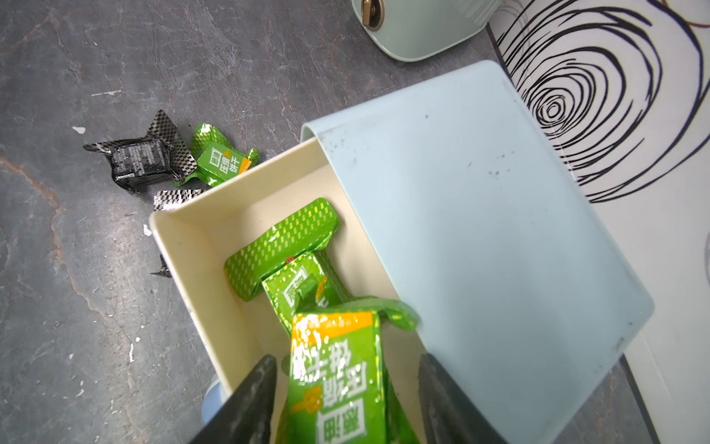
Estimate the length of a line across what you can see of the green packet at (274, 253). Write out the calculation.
Actual size ~ 6.9 cm
Edge pixels: (230, 285), (334, 211)
Size in pixels = sqrt((334 - 230)**2 + (285 - 211)**2) = 128 px
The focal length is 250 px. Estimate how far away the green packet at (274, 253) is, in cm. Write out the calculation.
Distance from the camera = focal length * actual size / size in pixels = 250 * 6.9 / 128 = 13.5 cm
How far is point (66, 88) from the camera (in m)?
0.248
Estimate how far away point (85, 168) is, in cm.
23.5
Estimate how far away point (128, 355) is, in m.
0.208
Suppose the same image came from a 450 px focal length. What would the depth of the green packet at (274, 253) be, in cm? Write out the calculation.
Distance from the camera = focal length * actual size / size in pixels = 450 * 6.9 / 128 = 24.3 cm
